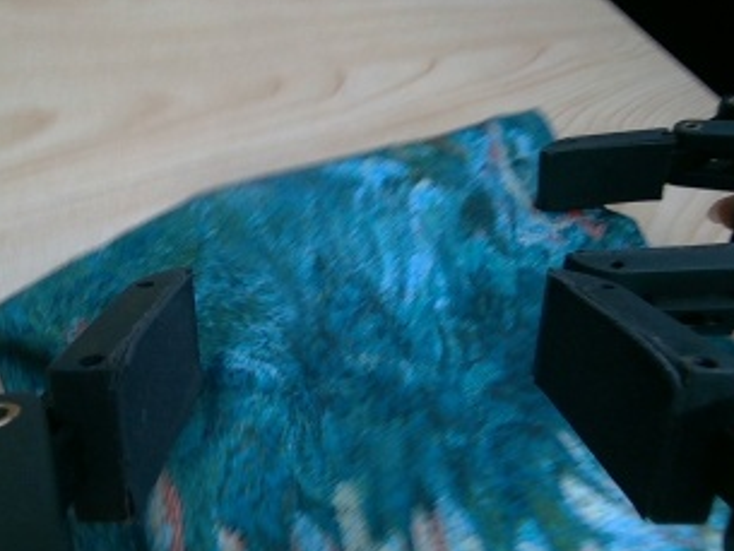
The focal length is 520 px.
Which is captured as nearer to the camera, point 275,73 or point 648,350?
point 648,350

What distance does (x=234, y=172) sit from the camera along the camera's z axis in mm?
161

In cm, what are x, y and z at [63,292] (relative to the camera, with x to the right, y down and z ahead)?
(-5.5, 0.3, 9.0)

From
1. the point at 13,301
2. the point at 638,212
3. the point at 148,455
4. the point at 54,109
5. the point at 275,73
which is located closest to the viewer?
the point at 148,455

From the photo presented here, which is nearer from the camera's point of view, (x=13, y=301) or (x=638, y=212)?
(x=13, y=301)

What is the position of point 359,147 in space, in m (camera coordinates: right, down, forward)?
(-0.003, -0.048, 0.196)

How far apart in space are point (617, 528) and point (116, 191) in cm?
15.2

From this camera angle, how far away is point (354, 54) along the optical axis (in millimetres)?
232

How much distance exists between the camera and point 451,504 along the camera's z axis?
0.112m

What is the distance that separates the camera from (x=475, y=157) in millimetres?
177

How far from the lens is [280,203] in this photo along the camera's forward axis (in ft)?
0.404

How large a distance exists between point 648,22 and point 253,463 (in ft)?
1.744

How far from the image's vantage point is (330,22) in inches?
9.36

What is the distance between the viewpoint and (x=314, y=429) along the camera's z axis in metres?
0.098

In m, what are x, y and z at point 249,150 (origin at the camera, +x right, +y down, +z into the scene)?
(-0.039, -0.041, 0.169)

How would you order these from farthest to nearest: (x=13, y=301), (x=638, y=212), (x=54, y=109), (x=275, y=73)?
1. (x=638, y=212)
2. (x=275, y=73)
3. (x=54, y=109)
4. (x=13, y=301)

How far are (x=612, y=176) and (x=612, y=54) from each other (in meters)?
0.254

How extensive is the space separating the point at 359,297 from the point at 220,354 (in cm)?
4.4

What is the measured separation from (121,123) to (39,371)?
0.094m

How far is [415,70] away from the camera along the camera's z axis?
0.808 ft

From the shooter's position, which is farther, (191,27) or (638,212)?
(638,212)

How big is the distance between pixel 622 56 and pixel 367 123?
0.895ft

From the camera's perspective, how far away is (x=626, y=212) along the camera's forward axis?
0.259 metres
